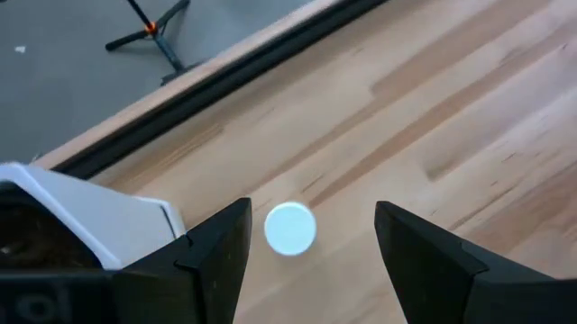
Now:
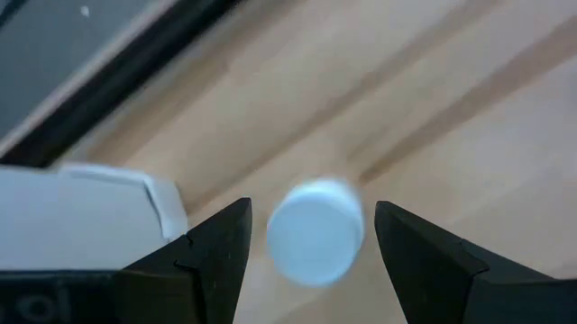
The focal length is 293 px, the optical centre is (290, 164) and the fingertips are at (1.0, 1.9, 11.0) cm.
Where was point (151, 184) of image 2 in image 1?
[167, 205]
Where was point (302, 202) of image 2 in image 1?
[280, 213]
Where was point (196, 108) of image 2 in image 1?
[198, 155]
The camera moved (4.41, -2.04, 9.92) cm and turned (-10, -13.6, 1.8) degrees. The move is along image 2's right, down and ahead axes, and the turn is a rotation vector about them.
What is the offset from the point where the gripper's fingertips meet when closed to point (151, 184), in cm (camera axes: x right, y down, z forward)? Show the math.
In image 1: (167, 205)
Lens distortion: small
With the camera's turn undone = (167, 205) rotated by (10, 13.6, -1.8) degrees = (244, 155)
Shift in x = 244 - 151 = 93 px
Pixels from centre = 244 - 290 = -46 px
Depth = (focal length * move right - pixels from centre * move ahead) / shift = (293 * 4.41 - (-46) * 9.92) / 93 = (1292.13 - (-456.32)) / 93 = 1748.45 / 93 = 18.8 cm
Right of the camera = (x - centre x) * depth / focal length = (151 - 290) * 18.8 / 293 = -8.9 cm
Down from the camera = (y - centre y) * depth / focal length = (184 - 164) * 18.8 / 293 = 1.3 cm
From the fingertips = (right, down, depth) - fingertips = (-8.9, 1.3, 18.8) - (1.0, 1.9, 11.0) = (-9.9, -0.6, 7.8) cm
Between the fingers? no
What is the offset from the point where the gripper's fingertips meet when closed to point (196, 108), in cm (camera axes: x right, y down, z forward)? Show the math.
In image 1: (198, 155)
Lens distortion: small
With the camera's turn undone = (198, 155) rotated by (10, 13.6, -1.8) degrees = (268, 106)
Shift in x = 268 - 196 = 72 px
Pixels from centre = 268 - 290 = -22 px
Depth = (focal length * move right - pixels from centre * move ahead) / shift = (293 * 4.41 - (-22) * 9.92) / 72 = (1292.13 - (-218.24)) / 72 = 1510.37 / 72 = 21.0 cm
Right of the camera = (x - centre x) * depth / focal length = (196 - 290) * 21.0 / 293 = -6.7 cm
Down from the camera = (y - centre y) * depth / focal length = (108 - 164) * 21.0 / 293 = -4.0 cm
From the fingertips = (right, down, depth) - fingertips = (-6.7, -4.0, 21.0) - (1.0, 1.9, 11.0) = (-7.7, -5.9, 10.0) cm
Between the fingers? no
